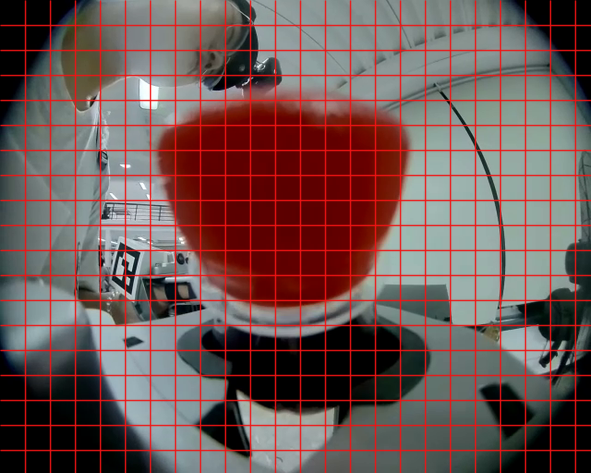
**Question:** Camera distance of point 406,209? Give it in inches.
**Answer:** About 36.1 inches.

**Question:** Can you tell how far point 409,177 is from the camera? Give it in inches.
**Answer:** About 34.3 inches.

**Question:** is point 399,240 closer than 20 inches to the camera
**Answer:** No.

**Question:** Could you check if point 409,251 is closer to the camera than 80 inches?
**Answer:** Yes.

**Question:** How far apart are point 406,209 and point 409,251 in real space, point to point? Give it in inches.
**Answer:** About 13.1 inches.

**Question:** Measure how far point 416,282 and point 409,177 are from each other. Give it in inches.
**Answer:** About 32.3 inches.

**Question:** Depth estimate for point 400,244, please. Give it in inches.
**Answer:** About 38.3 inches.

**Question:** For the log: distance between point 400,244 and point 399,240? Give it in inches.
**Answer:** About 1.2 inches.

